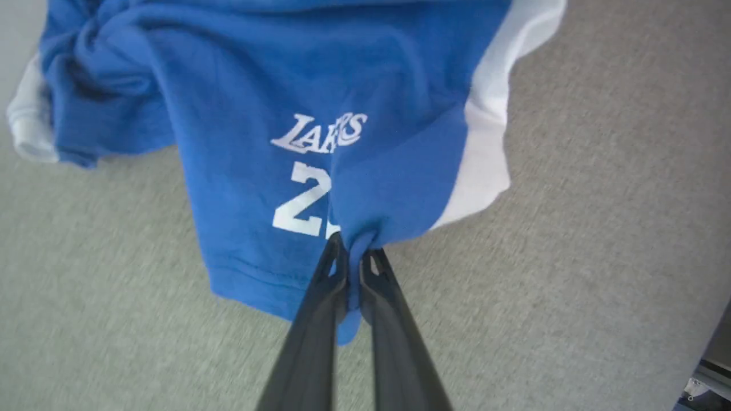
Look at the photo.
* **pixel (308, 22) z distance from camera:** 12 cm
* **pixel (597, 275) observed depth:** 14 cm
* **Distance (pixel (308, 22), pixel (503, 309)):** 16 cm
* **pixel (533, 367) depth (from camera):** 14 cm
